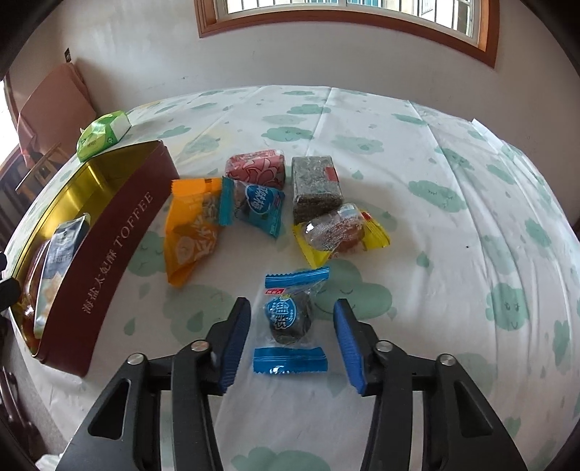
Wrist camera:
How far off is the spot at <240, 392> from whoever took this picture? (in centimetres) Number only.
10.3
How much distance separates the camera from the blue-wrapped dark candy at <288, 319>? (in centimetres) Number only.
10.8
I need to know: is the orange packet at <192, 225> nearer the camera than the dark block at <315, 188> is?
Yes.
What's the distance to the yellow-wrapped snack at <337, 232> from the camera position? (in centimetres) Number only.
14.1
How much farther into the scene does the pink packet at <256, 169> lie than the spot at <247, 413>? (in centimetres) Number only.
7.5
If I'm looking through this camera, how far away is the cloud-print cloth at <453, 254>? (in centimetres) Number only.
14.7
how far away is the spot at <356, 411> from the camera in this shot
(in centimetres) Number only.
9.3
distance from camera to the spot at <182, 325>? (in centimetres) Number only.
12.7
